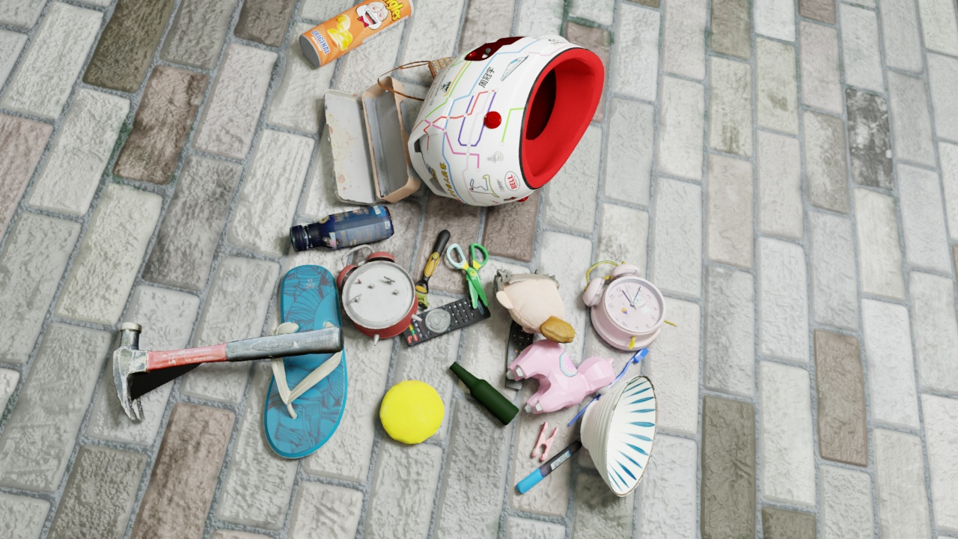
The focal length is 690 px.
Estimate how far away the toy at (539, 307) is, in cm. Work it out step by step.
Endpoints: (498, 270), (572, 341)
Actual size ≈ 15.8 cm
Size in pixels = √((572 − 498)² + (341 − 270)²) = 103 px
Distance = focal length × actual size ÷ size in pixels = 690 × 15.8 ÷ 103 = 105.8 cm
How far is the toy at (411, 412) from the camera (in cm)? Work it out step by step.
Endpoints: (379, 411), (444, 411)
Actual size ≈ 9.6 cm
Size in pixels = 444 − 379 = 65 px
Distance = focal length × actual size ÷ size in pixels = 690 × 9.6 ÷ 65 = 101.9 cm
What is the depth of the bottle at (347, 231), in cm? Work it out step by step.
Endpoints: (290, 241), (391, 219)
Actual size ≈ 16.4 cm
Size in pixels = √((391 − 290)² + (241 − 219)²) = 103 px
Distance = focal length × actual size ÷ size in pixels = 690 × 16.4 ÷ 103 = 109.9 cm
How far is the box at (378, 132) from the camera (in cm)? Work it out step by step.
Endpoints: (372, 85), (394, 203)
Actual size ≈ 19.9 cm
Size in pixels = √((394 − 372)² + (203 − 85)²) = 120 px
Distance = focal length × actual size ÷ size in pixels = 690 × 19.9 ÷ 120 = 114.4 cm
